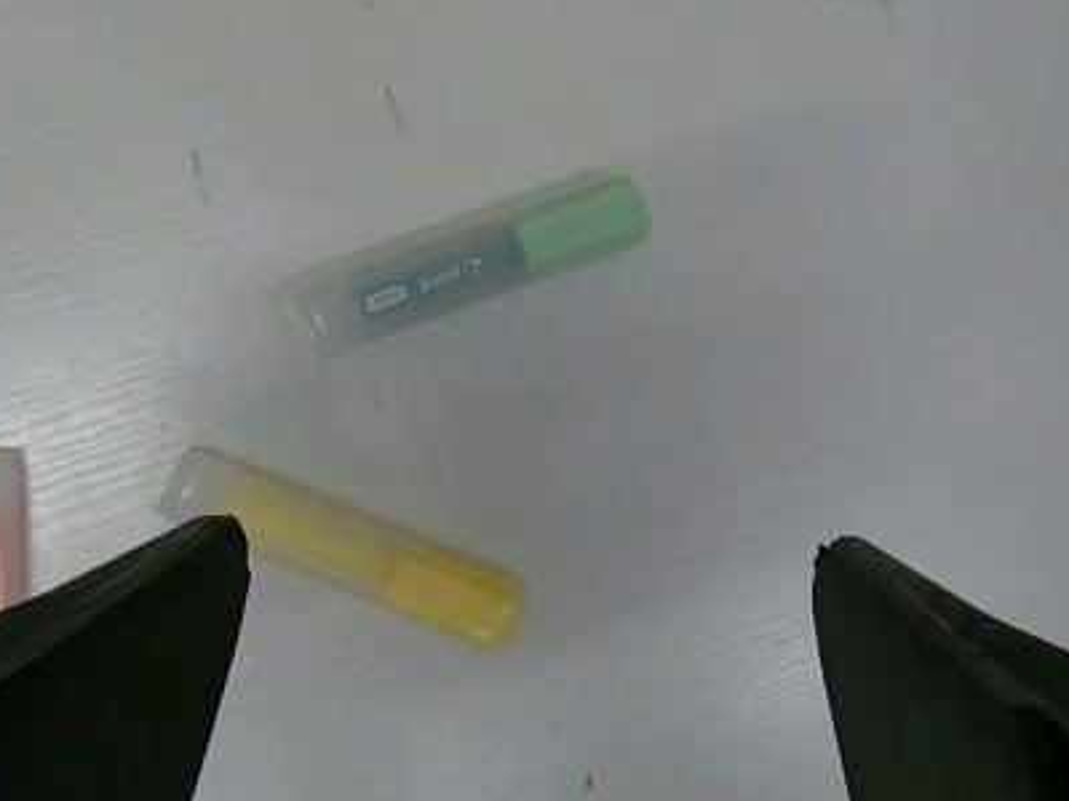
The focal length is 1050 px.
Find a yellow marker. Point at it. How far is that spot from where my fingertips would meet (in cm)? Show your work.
Where the fingertips would meet: pixel (523, 549), depth ≈ 14.9 cm
Yellow marker: pixel (444, 588), depth ≈ 33.4 cm
Ahead = object depth − fingertip depth = 33.4 − 14.9 = 18.5 cm
Right of the fingertips ≈ -3.3 cm
Down from the fingertips ≈ 3.3 cm
Distance = √(ahead² + right² + down²) = √(18.5² + (-3.3)² + 3.3²) = 19.1 cm
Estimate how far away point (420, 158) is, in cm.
33.8
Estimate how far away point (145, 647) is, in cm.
11.7
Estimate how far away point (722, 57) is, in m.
0.364
